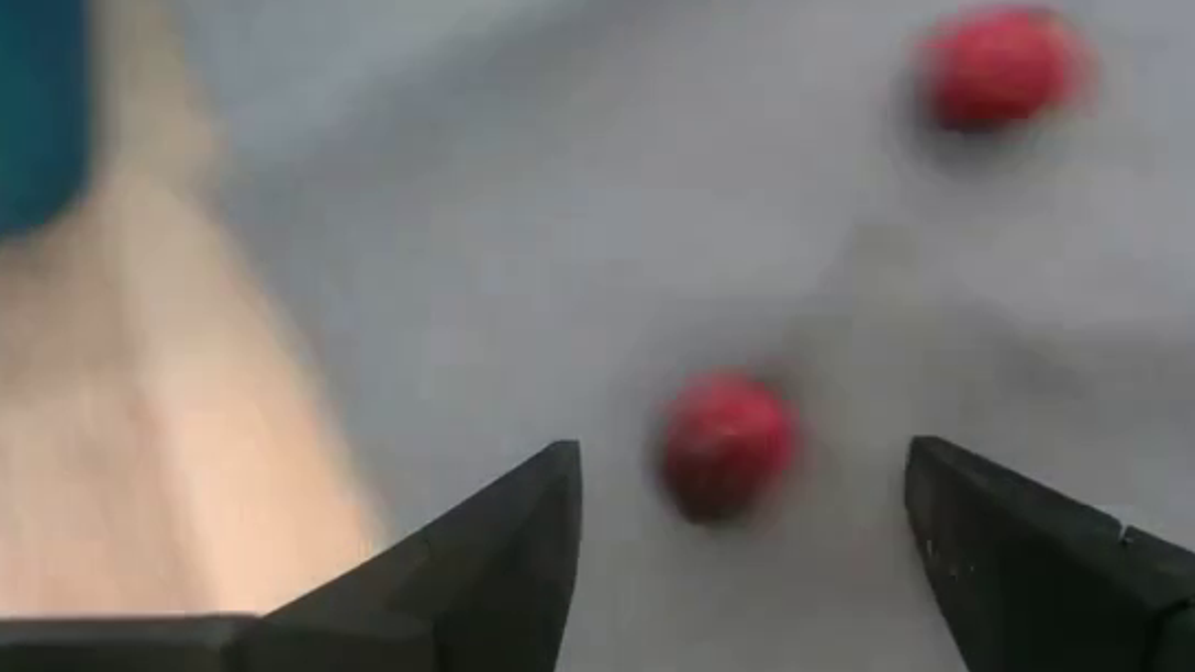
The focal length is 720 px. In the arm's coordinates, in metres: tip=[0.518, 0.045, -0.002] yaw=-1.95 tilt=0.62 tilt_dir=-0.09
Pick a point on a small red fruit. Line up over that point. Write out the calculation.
Small red fruit: pixel (723, 446)
Where the gripper would land: (748, 463)
Gap right in the picture ≈ -0.003 m
Gap up in the picture ≈ 0.002 m
Picture right, in the arm's axes = (cos(yaw), sin(yaw)) = (cos(-1.95), sin(-1.95)) = (-0.370, -0.929)
Picture up, in the arm's axes = (-sin(yaw), cos(yaw)) = (0.929, -0.370)
Move = gap right × picture right + gap up × picture up = -0.003 × (-0.370, -0.929) + 0.002 × (0.929, -0.370) = (0.003, 0.002) m
Goal = tip + move = (0.518, 0.045) + (0.003, 0.002) = (0.521, 0.047) m
Distance to move = √(0.003² + 0.002²) = 0.004 m
Lined up before moving (within 0.02 m)? 0.004 < 0.02, so yes
